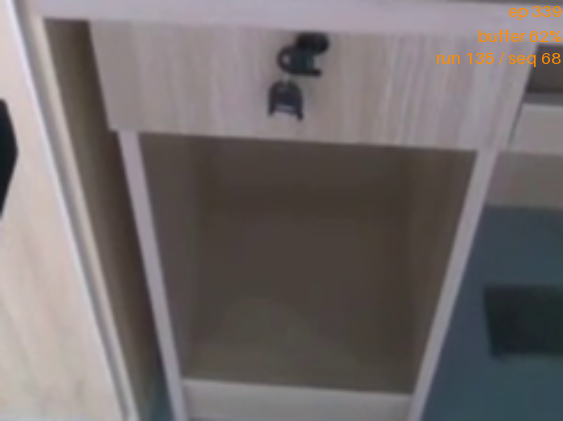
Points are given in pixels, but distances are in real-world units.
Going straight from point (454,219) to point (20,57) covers 0.379 metres.
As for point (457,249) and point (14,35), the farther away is point (457,249).
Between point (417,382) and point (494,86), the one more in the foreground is point (494,86).
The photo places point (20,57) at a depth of 0.576 metres.
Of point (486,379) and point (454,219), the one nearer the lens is point (454,219).
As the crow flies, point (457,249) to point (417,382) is 0.244 metres.
